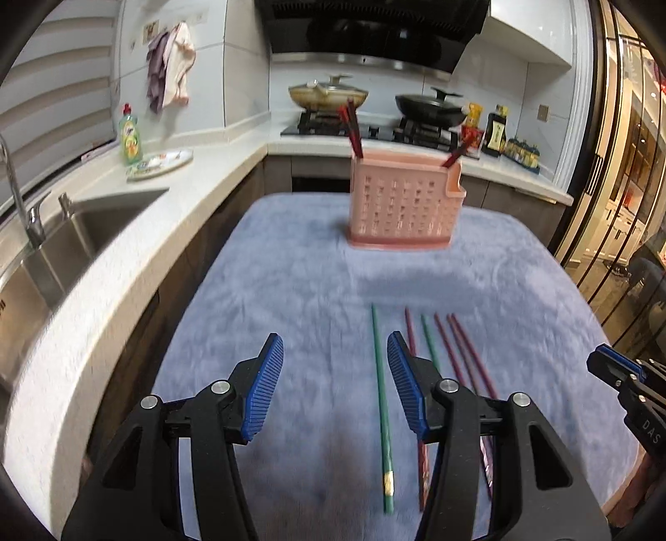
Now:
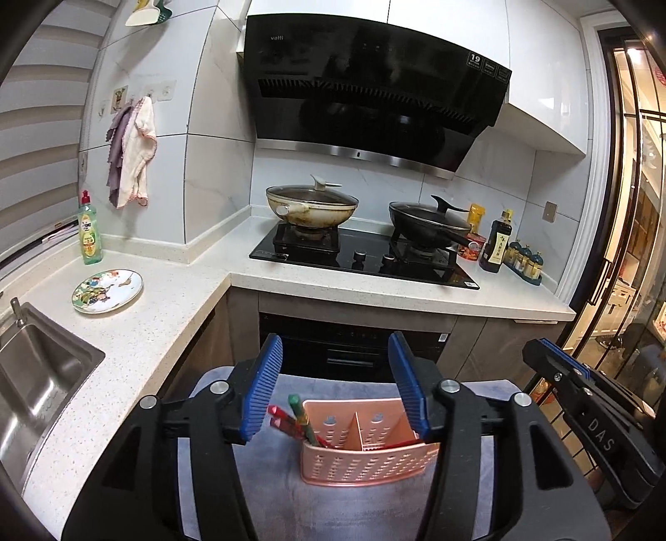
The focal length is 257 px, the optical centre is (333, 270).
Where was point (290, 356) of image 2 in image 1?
hidden
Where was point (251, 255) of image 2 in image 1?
[281, 133]
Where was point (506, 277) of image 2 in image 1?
[507, 163]
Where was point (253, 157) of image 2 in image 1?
[269, 70]
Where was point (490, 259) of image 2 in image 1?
[489, 144]
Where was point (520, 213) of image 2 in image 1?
[517, 116]
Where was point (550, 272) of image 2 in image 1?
[546, 163]
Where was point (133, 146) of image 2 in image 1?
[175, 58]
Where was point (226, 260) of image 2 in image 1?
[260, 138]
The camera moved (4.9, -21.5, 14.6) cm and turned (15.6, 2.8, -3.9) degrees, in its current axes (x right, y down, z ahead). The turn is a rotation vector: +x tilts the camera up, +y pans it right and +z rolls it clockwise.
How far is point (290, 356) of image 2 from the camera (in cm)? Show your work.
Match in image 1: hidden, so can't triangulate
Depth by eye ≈ 77.9 cm
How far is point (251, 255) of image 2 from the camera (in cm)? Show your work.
Match in image 1: (281, 133)
Lens distortion: too large to triangulate
Depth by eye ≈ 73.7 cm
